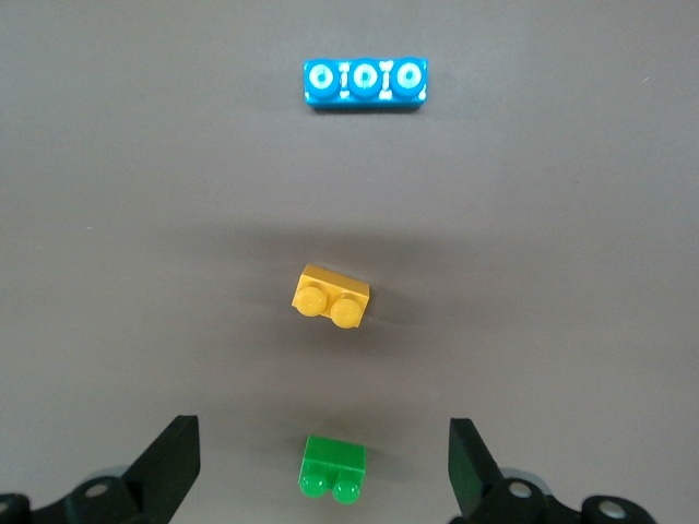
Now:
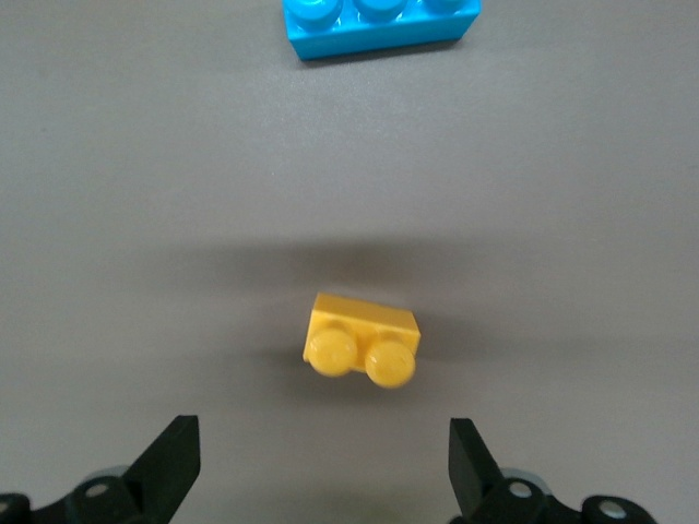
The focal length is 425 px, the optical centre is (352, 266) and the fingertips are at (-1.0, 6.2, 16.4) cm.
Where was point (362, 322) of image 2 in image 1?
[333, 286]
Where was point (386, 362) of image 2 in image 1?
[343, 312]
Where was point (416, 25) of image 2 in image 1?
[387, 103]
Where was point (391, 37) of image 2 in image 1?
[372, 106]
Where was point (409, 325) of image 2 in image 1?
[364, 292]
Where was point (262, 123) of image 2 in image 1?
[282, 146]
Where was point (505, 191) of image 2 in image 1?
[441, 208]
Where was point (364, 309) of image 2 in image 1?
[336, 278]
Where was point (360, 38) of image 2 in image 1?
[352, 105]
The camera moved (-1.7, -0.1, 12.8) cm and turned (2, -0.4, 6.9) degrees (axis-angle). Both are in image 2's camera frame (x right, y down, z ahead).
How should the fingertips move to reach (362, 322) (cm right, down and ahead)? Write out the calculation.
Same point in image 1: (333, 286)
Lens distortion: small
Corrected for the turn = (333, 286) rotated by (-2, 0.4, -6.9) degrees = (339, 303)
Parallax in x = 339 − 362 = -23 px
Pixels from centre = 339 − 352 = -13 px
Depth = (focal length × move right − pixels from centre × move ahead) ÷ parallax = (425 × (-1.7) − (-13) × 12.8) ÷ (-23) = (-722.5 − (-166.4)) ÷ (-23) = -556.1 ÷ (-23) = 24.2 cm
Right of the camera = (x − centre x) × depth ÷ focal length = (362 − 352) × 24.2 ÷ 425 = 0.6 cm
Down from the camera = (y − centre y) × depth ÷ focal length = (322 − 266) × 24.2 ÷ 425 = 3.2 cm
Offset = (right, down, depth) − fingertips = (0.6, 3.2, 24.2) − (-1.0, 6.2, 16.4) = (1.6, -3.0, 7.8) cm
Between the fingers? no
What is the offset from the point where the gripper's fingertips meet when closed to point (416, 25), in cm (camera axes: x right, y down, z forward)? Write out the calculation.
Same point in image 1: (387, 103)
Lens distortion: small
Corrected for the turn = (387, 103) rotated by (-2, 0.4, -6.9) degrees = (371, 117)
Parallax in y = 117 − 25 = 92 px
Pixels from centre = 117 − 266 = -149 px
Depth = (focal length × move down − pixels from centre × move ahead) ÷ parallax = (425 × (-0.1) − (-149) × 12.8) ÷ 92 = (-42.5 − (-1907.2)) ÷ 92 = 1864.7 ÷ 92 = 20.3 cm
Right of the camera = (x − centre x) × depth ÷ focal length = (416 − 352) × 20.3 ÷ 425 = 3.1 cm
Down from the camera = (y − centre y) × depth ÷ focal length = (25 − 266) × 20.3 ÷ 425 = -11.5 cm
Offset = (right, down, depth) − fingertips = (3.1, -11.5, 20.3) − (-1.0, 6.2, 16.4) = (4.1, -17.7, 3.9) cm
Between the fingers? no
